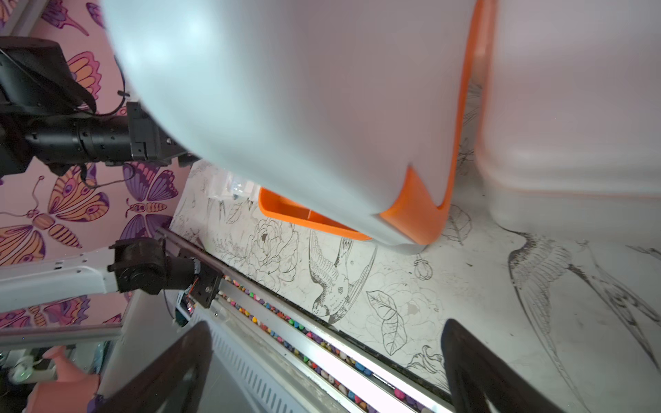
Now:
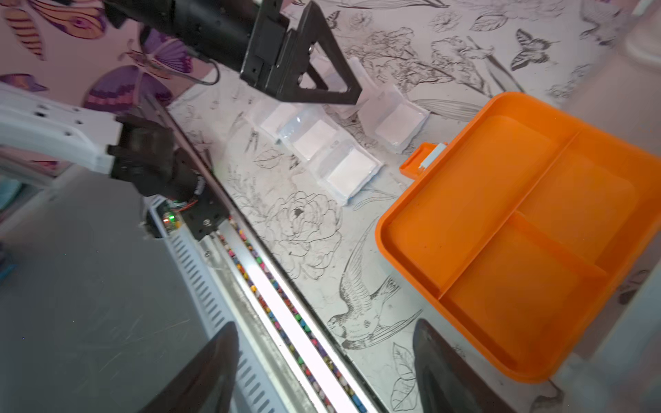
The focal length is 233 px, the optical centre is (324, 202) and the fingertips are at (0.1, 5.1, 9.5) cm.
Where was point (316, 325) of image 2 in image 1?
[306, 319]
